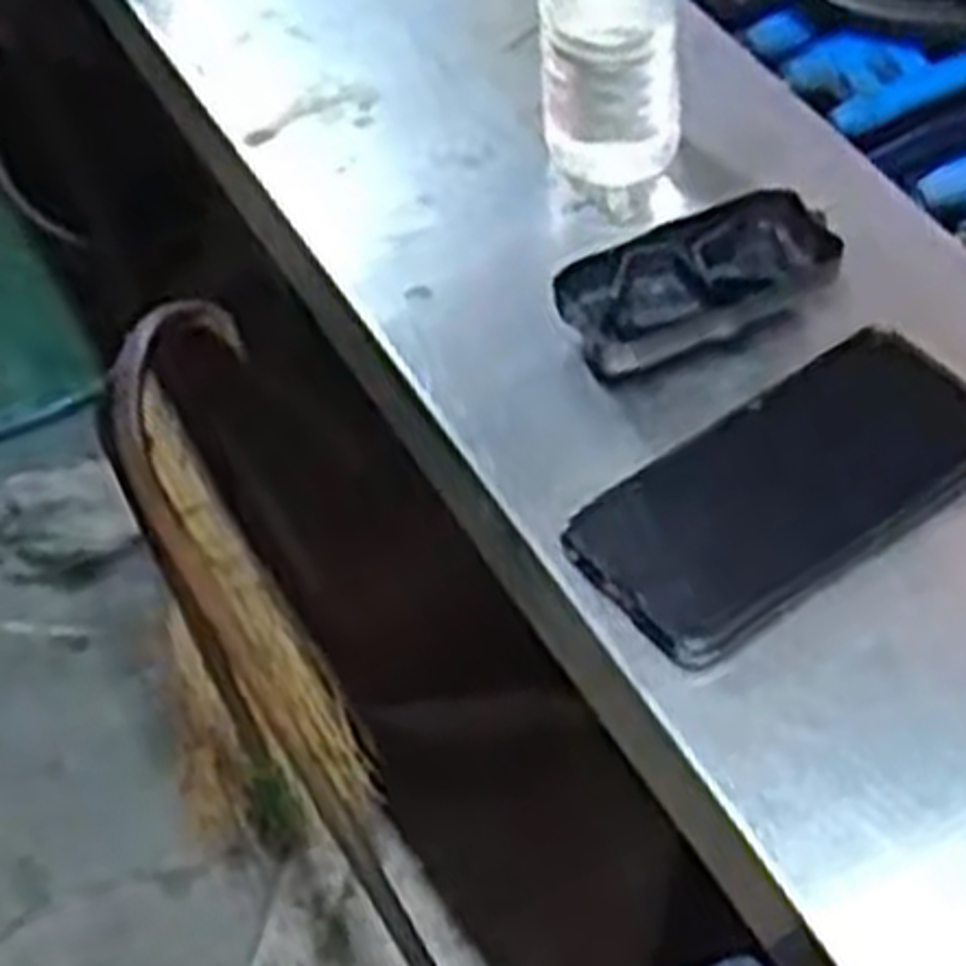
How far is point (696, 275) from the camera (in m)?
0.674
